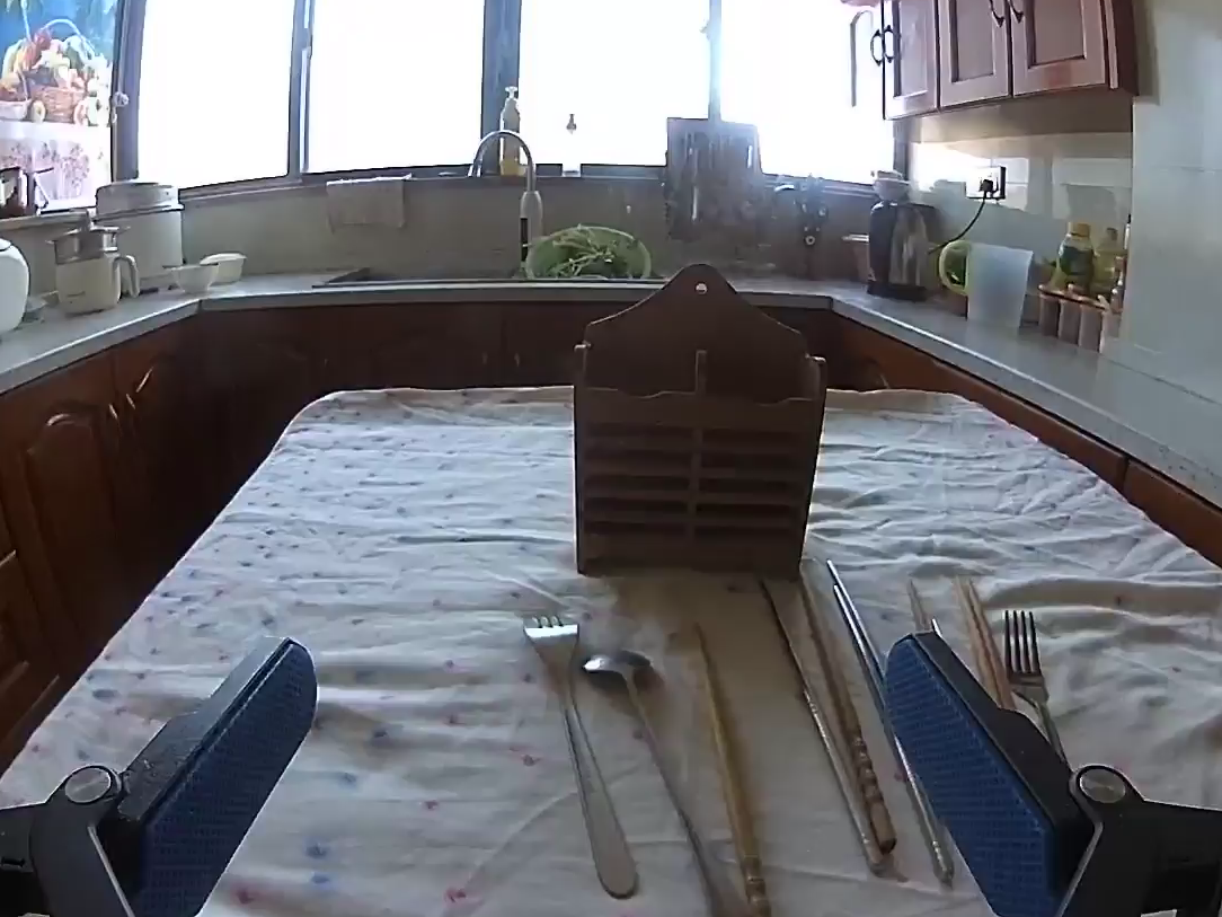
[request] Ignore everything else; how wide is the slatted brown wooden utensil caddy at pixel (x=698, y=398)?
[reply] 6 inches
